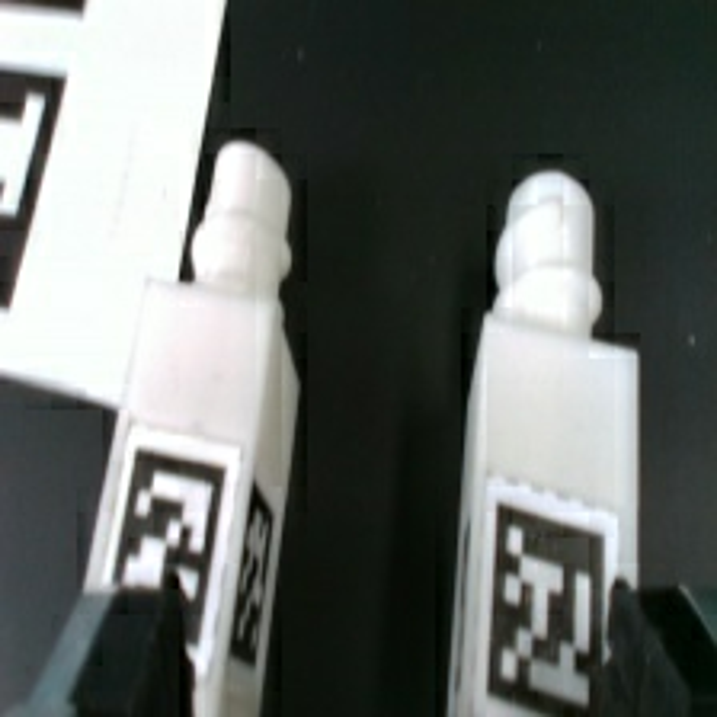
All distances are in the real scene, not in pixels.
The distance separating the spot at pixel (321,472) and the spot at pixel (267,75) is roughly 2.9 inches.
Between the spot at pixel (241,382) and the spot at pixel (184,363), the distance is 0.5 inches.
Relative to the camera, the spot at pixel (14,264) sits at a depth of 6.0 inches.
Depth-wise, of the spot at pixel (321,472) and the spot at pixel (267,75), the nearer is the spot at pixel (321,472).
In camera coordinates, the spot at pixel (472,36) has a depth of 6.2 inches.
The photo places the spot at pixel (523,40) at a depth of 6.1 inches.
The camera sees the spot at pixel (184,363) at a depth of 4.3 inches.
